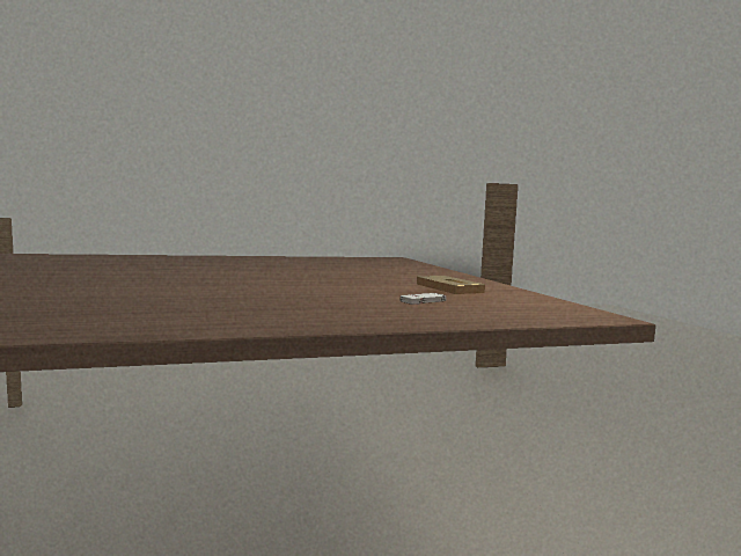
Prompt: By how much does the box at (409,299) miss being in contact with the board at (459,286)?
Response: About 8 centimeters

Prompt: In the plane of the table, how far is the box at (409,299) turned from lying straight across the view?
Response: About 34 deg

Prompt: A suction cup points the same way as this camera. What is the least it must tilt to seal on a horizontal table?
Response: About 83 deg

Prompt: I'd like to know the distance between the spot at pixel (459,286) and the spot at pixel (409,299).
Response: About 18 centimeters

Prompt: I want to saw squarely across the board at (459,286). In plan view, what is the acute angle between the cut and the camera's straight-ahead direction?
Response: About 64 deg

